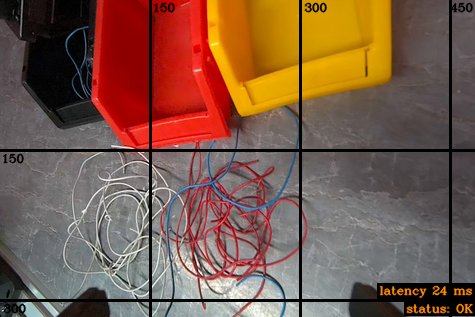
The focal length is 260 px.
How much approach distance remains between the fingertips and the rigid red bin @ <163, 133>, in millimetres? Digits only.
178
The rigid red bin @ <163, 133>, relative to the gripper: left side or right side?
left
